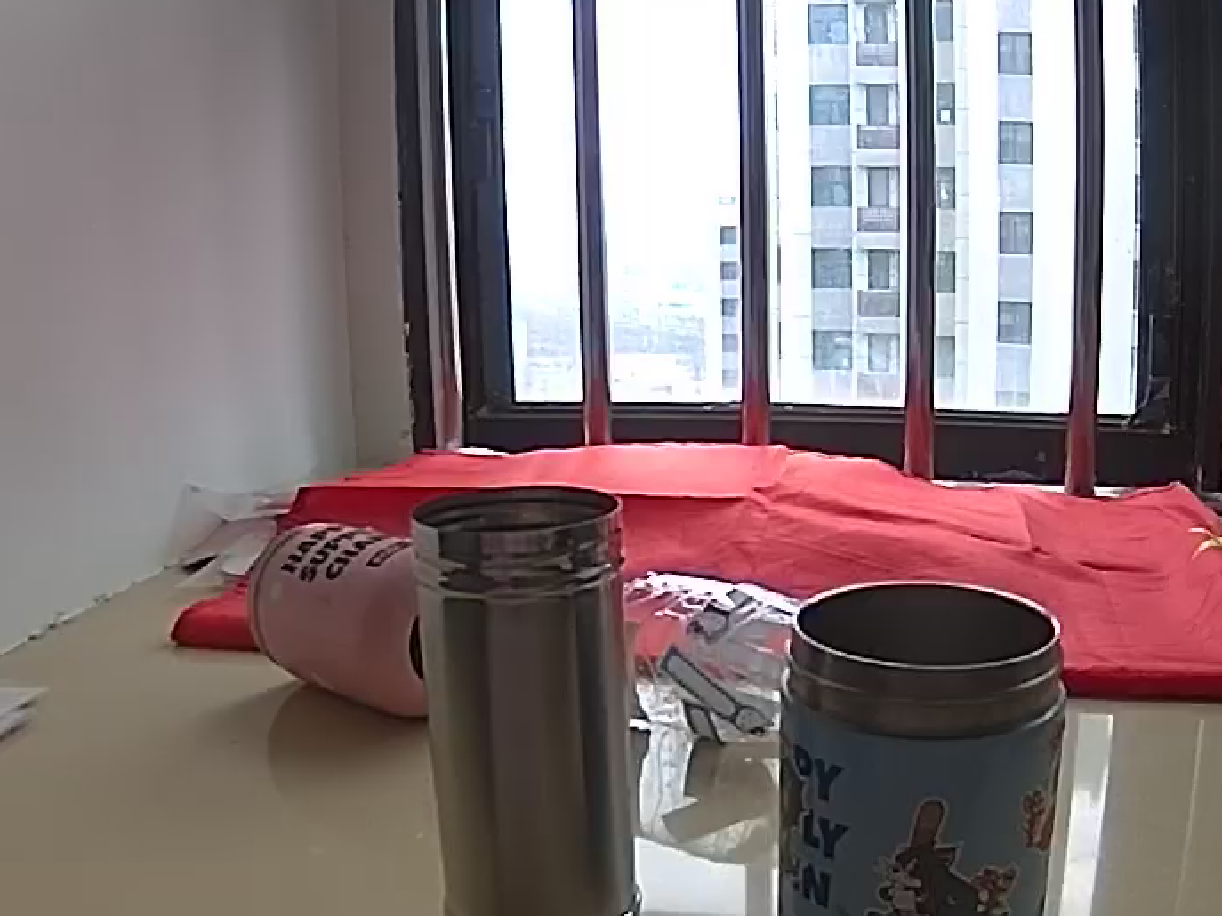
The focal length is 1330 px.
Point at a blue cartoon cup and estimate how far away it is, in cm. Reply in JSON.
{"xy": [922, 723], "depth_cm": 34.4}
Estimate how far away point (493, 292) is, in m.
1.190
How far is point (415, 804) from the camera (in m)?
0.540
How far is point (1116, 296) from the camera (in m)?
1.077
